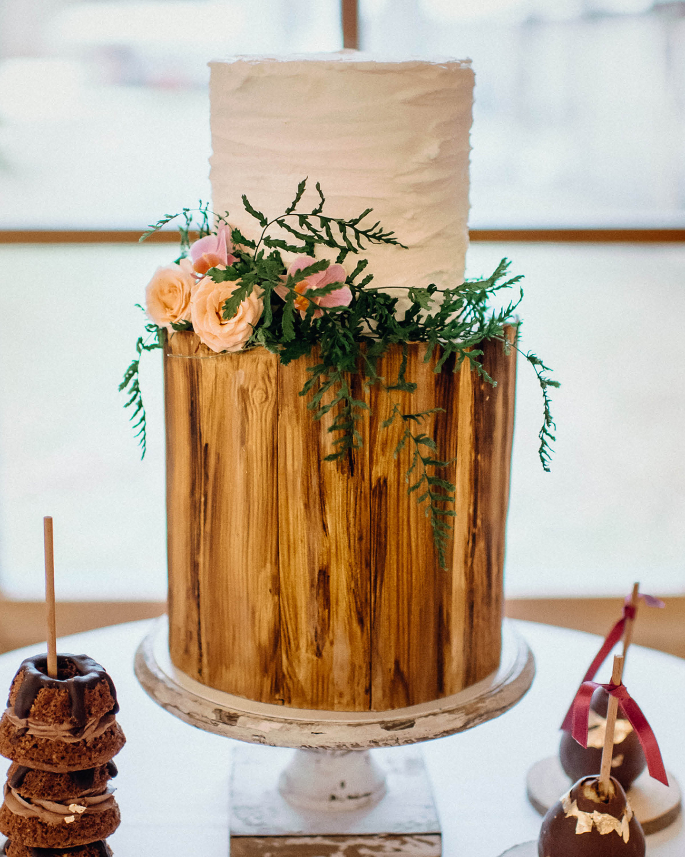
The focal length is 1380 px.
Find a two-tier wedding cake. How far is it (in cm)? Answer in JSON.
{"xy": [262, 453], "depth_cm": 79.5}
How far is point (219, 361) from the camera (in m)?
0.798
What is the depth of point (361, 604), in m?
0.800
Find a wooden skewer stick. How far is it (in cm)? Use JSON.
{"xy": [50, 598], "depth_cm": 74.2}
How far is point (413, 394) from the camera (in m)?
0.781
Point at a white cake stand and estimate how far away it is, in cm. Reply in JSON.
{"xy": [329, 757], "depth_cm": 88.2}
